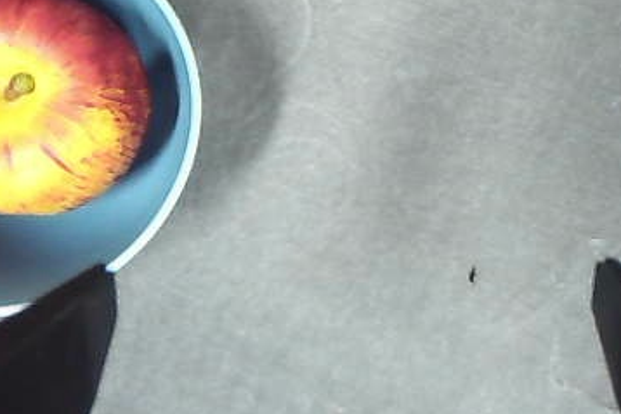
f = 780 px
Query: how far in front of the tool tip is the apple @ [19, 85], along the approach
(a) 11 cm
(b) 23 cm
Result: (a) 11 cm
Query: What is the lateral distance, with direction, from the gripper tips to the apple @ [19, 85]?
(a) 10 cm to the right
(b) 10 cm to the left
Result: (b) 10 cm to the left
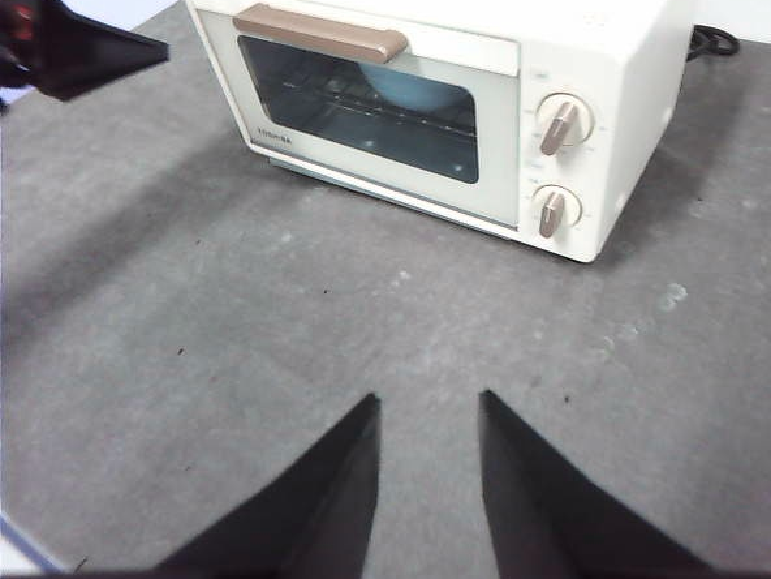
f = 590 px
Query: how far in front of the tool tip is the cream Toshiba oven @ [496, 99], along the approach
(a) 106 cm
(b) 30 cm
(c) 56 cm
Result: (b) 30 cm
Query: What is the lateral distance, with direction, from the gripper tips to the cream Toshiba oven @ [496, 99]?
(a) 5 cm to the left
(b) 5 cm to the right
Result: (b) 5 cm to the right
